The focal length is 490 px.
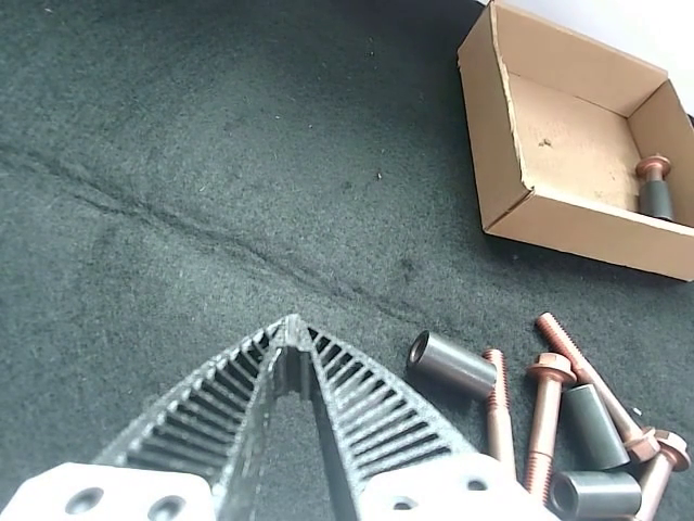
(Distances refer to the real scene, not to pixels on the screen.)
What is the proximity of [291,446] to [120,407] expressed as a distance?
0.192ft

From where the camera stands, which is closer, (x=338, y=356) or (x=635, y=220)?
(x=338, y=356)

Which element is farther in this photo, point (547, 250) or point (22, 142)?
point (547, 250)

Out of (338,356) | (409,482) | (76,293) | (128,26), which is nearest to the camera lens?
(409,482)

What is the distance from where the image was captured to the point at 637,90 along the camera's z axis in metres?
0.349

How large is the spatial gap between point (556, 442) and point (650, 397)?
0.233 ft

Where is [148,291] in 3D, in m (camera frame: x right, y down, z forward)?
(-0.071, 0.013, 0.183)

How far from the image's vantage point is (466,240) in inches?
10.11

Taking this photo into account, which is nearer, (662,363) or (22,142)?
(22,142)

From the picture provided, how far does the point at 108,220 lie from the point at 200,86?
0.286 feet

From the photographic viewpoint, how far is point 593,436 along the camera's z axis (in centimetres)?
21.9

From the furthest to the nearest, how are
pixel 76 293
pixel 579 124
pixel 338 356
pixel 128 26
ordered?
pixel 579 124, pixel 128 26, pixel 76 293, pixel 338 356

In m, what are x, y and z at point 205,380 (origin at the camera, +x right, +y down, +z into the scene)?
(-0.028, 0.026, 0.104)

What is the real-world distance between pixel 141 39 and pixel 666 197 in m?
0.317

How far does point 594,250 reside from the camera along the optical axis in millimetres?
275

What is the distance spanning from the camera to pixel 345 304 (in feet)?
0.693

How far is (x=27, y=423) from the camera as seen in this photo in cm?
15.1

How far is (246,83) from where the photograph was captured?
252 mm

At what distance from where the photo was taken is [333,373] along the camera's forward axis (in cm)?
11.6

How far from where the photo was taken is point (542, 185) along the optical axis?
0.298 meters

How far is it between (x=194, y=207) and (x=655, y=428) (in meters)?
0.243

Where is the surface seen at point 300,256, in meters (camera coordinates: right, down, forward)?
(-0.017, 0.001, 0.214)

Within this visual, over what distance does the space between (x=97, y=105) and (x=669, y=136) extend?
1.148 ft
